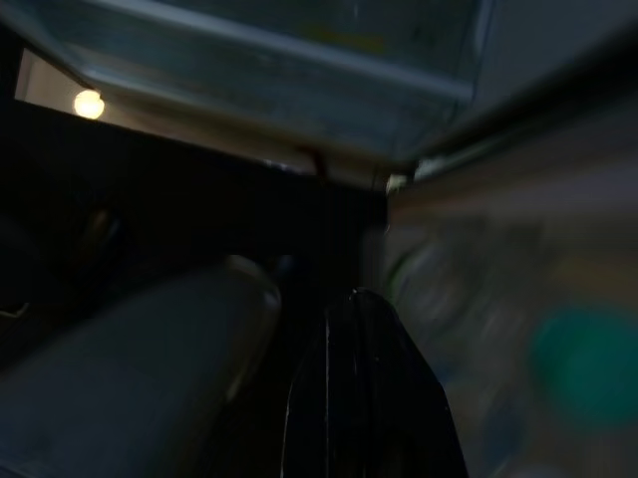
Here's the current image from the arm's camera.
the surface at [449, 428] distance from viewpoint: 6.6 centimeters.
lens-to-surface at [546, 81] distance: 20.3 centimeters.
farther from viewpoint the surface at [327, 384] vs the surface at [464, 105]: The surface at [464, 105].
direct distance the surface at [546, 81]–the surface at [464, 105]: 14.3 centimeters.
